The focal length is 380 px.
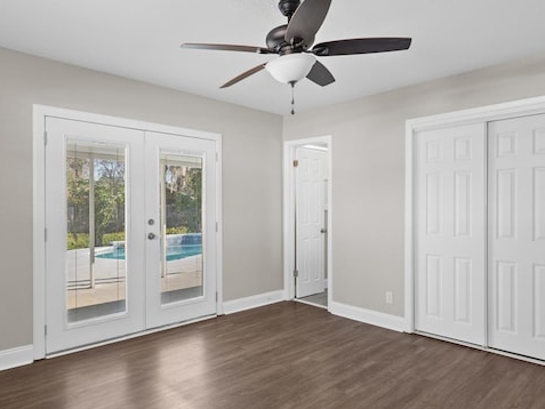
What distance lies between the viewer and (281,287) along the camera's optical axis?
5297 mm

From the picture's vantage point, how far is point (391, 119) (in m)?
4.25

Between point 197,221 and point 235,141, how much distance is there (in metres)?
1.15

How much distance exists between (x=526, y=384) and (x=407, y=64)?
8.93 ft

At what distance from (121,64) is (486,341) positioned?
4.19 meters

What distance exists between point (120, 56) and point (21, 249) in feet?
6.00

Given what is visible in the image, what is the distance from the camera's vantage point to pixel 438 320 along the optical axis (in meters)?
3.94

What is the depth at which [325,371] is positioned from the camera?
3.04 m

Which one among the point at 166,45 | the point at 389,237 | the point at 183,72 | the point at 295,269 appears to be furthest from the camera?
the point at 295,269

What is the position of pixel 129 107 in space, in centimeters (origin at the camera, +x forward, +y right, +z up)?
(372, -144, 97)

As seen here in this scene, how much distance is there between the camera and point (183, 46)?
2115 millimetres

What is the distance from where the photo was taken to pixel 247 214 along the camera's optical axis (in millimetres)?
4862

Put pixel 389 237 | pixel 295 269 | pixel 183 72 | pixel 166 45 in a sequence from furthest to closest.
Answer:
pixel 295 269 → pixel 389 237 → pixel 183 72 → pixel 166 45

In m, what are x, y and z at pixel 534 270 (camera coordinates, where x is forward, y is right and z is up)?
(3.43, 2.23, -0.57)

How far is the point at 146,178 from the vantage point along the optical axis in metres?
3.83

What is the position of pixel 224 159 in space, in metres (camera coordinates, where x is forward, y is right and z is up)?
(4.60, -0.60, 0.55)

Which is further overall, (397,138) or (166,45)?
(397,138)

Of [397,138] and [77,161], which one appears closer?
[77,161]

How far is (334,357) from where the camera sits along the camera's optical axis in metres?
3.34

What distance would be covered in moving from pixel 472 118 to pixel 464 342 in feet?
6.94

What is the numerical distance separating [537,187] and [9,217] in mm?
4415

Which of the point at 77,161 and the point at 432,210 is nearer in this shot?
the point at 77,161

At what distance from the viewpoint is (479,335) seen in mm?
3671
